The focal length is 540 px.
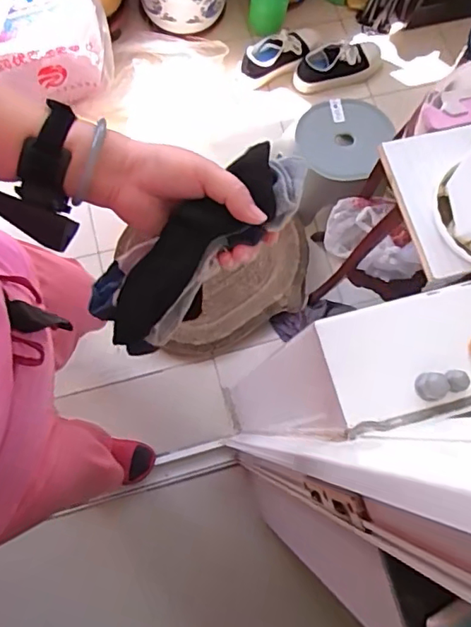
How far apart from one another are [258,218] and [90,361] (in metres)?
1.042

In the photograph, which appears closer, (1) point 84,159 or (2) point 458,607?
(1) point 84,159

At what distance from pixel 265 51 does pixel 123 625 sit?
4.684ft

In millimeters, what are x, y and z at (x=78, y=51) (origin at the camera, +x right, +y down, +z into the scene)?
(-400, -670, 1293)

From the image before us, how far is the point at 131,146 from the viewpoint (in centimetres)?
39.9

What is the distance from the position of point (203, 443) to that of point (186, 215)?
1.009 metres

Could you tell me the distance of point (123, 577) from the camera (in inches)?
50.26

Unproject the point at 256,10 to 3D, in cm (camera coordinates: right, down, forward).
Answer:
(6.4, -90.6, 152.3)

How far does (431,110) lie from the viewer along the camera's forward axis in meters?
0.731

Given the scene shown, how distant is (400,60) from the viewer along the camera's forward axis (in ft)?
5.149

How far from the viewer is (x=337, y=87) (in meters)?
1.509

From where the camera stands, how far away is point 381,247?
1.073m

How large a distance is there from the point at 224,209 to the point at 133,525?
1.110m

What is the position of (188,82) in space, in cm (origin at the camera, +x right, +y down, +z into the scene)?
(-13.9, -68.1, 152.0)

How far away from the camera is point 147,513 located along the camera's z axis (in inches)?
52.33

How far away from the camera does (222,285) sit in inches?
54.75

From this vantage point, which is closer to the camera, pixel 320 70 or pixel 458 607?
pixel 458 607

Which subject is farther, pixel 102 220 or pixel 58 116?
pixel 102 220

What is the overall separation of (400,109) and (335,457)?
4.284ft

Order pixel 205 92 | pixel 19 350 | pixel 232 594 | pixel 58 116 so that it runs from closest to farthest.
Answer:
pixel 58 116 < pixel 19 350 < pixel 232 594 < pixel 205 92

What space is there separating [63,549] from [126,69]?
4.006 ft

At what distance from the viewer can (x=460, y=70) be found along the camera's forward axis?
0.742 metres

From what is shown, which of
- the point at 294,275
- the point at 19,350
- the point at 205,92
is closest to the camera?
the point at 19,350
